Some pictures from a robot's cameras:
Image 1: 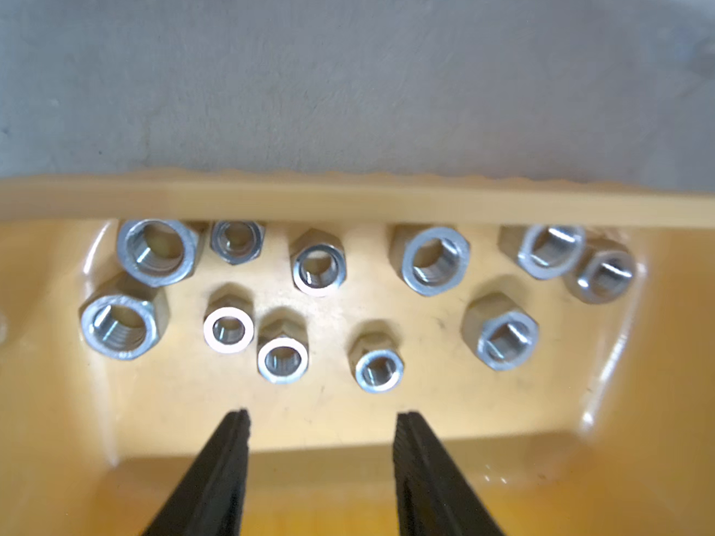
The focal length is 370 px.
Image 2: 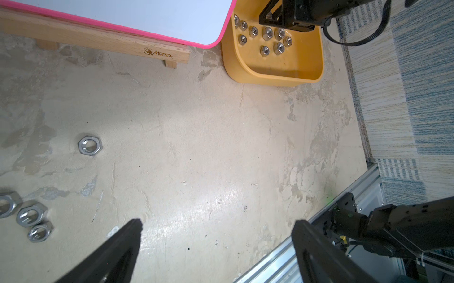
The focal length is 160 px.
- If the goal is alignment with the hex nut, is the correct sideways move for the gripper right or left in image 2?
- left
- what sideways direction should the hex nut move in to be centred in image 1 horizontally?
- right
